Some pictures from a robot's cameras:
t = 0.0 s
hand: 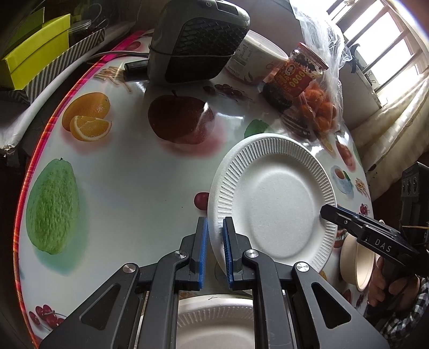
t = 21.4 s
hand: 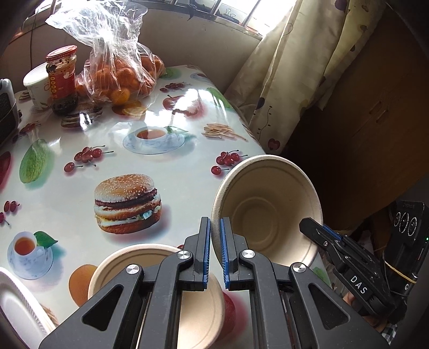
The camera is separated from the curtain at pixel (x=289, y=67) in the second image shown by 353 mm.
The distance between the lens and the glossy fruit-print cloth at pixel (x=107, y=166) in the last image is 206 mm.
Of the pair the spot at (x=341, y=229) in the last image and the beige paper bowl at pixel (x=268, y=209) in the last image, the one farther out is the spot at (x=341, y=229) in the last image.
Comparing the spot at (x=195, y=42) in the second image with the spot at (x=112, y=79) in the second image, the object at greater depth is the spot at (x=195, y=42) in the second image.
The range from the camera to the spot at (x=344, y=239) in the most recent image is 143 mm.
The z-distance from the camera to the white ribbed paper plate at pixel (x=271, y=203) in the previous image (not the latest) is 155 mm.
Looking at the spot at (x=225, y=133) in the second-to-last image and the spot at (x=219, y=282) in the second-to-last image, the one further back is the spot at (x=225, y=133) in the second-to-last image.
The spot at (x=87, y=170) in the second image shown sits 189 mm from the camera.
